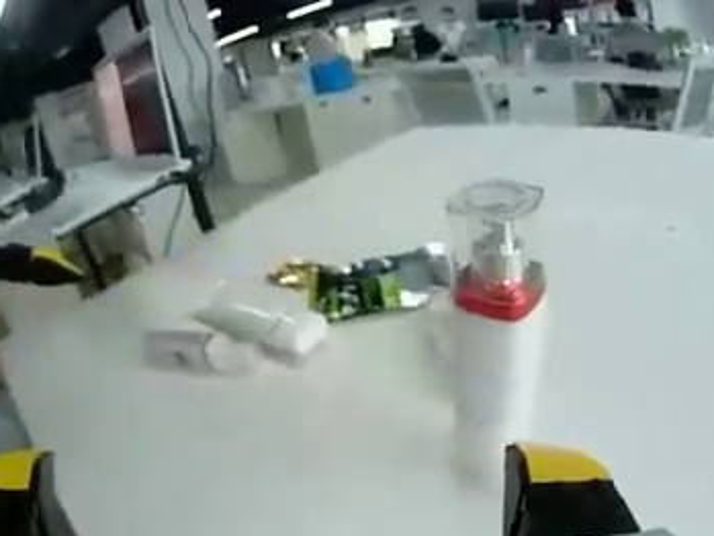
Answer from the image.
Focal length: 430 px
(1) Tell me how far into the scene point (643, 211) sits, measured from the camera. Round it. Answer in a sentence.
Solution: The camera sees point (643, 211) at a depth of 0.50 m.
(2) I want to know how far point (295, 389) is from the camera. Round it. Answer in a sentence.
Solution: In this image, the depth of point (295, 389) is roughly 0.34 m.
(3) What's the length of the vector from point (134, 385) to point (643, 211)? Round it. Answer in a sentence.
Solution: Point (134, 385) and point (643, 211) sit about 0.65 m from each other.
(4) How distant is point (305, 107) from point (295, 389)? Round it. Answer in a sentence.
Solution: A straight line from point (295, 389) to point (305, 107) would be 2.99 m long.
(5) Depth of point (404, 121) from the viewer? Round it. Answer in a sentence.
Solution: The camera sees point (404, 121) at a depth of 2.57 m.
